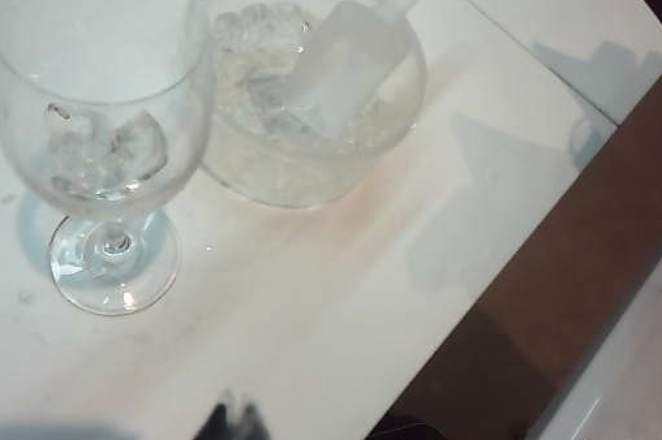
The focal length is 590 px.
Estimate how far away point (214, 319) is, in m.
0.346
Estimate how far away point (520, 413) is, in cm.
120.4
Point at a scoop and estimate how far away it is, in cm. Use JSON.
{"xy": [360, 44], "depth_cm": 37.8}
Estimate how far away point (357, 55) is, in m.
0.377
